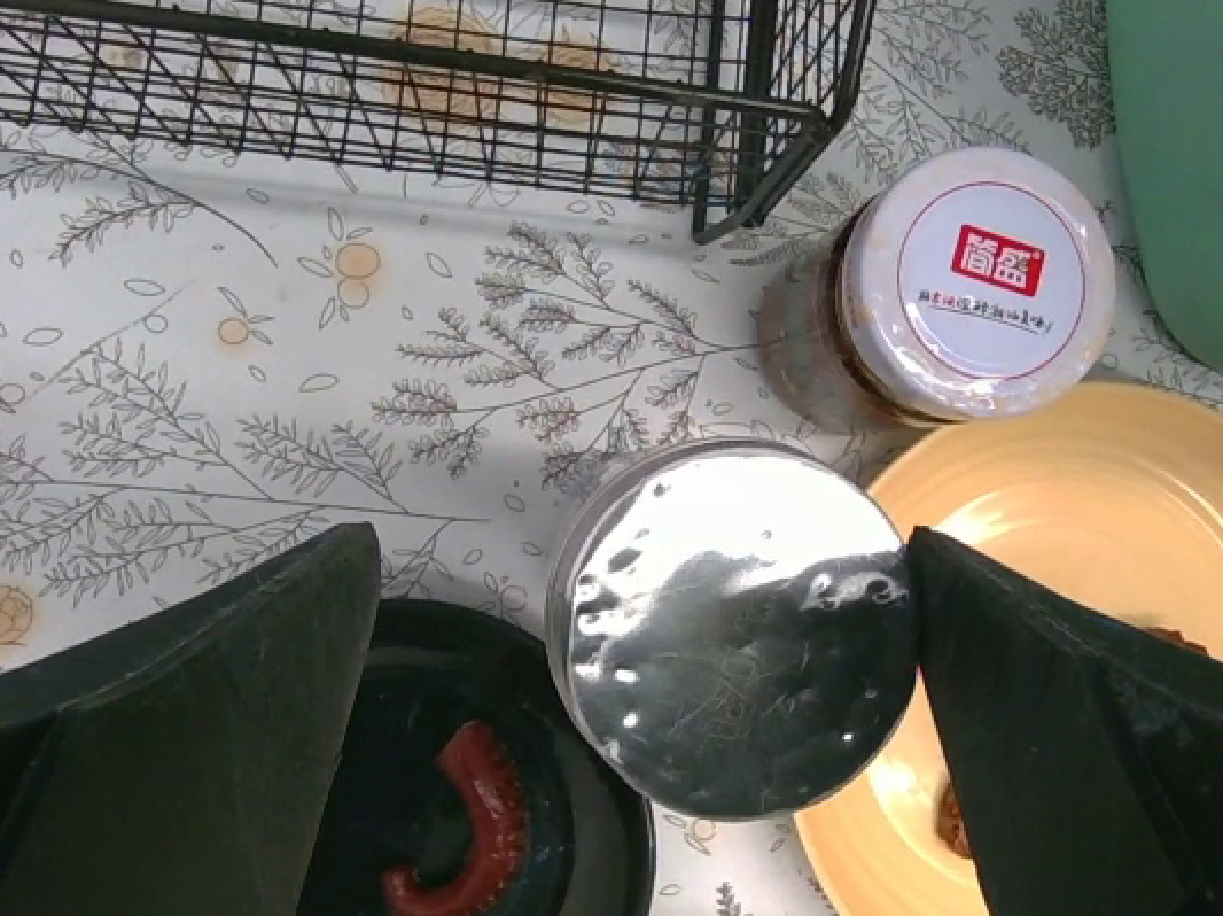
[INFO] range the white-lidded jar @ (960, 297) to the black dish @ (446, 664): 17.3 centimeters
[INFO] depth reading for the white-lidded jar @ (960, 297): 19.6 centimeters
[INFO] required jaw opening for the white-lidded jar @ (960, 297): 5.6 centimeters
